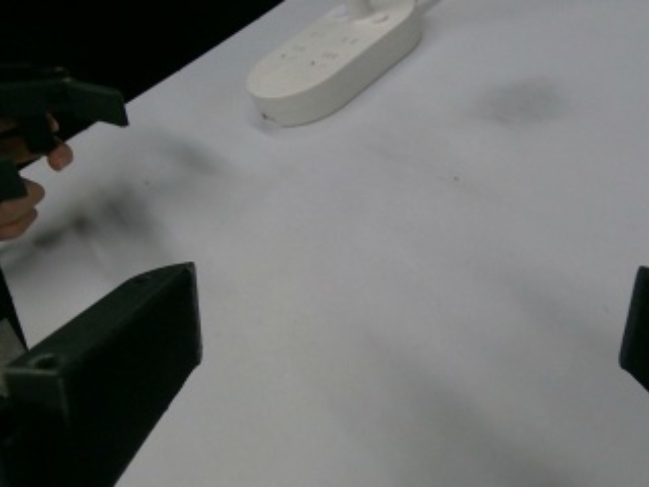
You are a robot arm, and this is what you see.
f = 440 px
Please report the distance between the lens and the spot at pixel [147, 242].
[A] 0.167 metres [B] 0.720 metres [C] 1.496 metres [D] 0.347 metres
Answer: [D]
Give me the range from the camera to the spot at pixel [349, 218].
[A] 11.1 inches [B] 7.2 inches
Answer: [A]
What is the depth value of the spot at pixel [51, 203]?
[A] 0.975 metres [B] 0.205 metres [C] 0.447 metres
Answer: [C]
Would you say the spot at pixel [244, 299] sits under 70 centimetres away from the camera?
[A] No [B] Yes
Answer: [B]
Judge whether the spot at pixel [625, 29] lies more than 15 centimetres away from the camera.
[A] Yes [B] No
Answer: [A]
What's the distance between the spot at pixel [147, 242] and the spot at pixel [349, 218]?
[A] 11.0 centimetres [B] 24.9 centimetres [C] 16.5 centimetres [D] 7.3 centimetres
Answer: [C]
